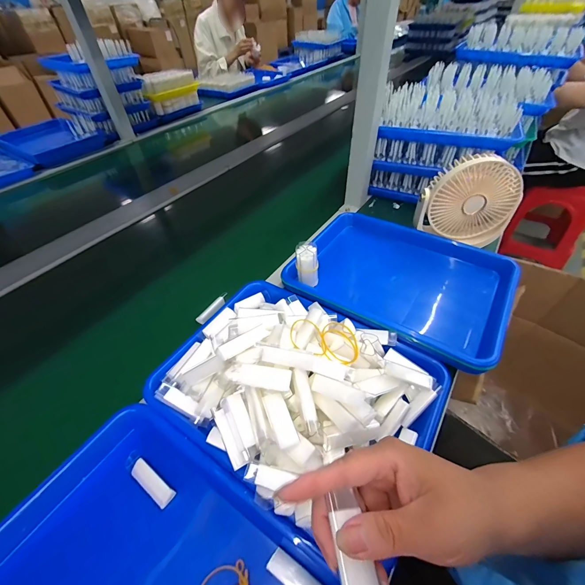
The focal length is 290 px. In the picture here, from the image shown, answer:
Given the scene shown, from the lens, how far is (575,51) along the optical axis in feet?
2.50

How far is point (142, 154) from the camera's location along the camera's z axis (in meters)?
1.13

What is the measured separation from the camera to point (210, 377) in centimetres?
37.1

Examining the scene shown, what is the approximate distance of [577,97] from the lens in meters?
1.04

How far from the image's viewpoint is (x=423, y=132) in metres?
0.58

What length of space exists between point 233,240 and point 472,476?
71.9 centimetres

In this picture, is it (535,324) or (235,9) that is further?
(235,9)

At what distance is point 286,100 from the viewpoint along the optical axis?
6.929 feet

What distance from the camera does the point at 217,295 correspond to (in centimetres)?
79.4

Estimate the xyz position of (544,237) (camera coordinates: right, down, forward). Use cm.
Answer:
(146.6, -32.0, 169.3)

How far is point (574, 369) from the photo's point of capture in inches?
27.82

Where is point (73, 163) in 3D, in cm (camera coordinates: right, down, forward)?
(-72.1, -42.4, 95.8)

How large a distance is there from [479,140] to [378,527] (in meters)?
0.65

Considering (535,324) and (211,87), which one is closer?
(535,324)

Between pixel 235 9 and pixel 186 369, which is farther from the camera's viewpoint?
pixel 235 9

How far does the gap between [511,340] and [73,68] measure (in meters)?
1.56

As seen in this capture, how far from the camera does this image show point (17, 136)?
1.04m

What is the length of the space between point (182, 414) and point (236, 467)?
10.2 centimetres

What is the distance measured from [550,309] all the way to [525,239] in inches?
52.51

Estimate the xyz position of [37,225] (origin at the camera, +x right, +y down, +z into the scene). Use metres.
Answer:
(-1.118, -0.292, 1.278)

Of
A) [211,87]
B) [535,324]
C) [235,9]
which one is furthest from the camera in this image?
[235,9]

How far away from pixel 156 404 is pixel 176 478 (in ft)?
0.28

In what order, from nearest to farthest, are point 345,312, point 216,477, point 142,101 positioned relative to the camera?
1. point 216,477
2. point 345,312
3. point 142,101
